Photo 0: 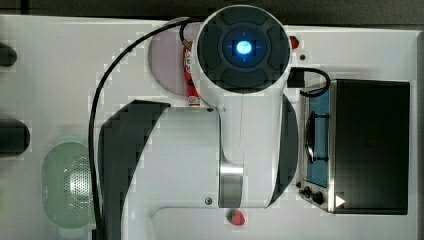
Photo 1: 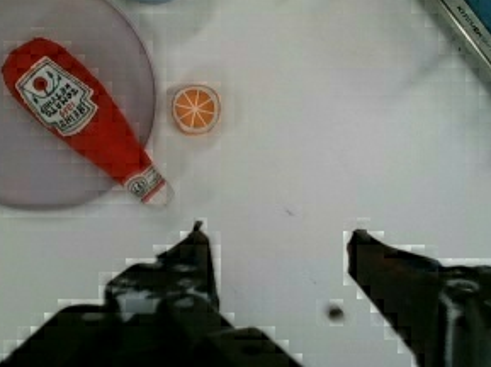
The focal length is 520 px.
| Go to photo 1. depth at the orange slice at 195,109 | 54.8 cm |
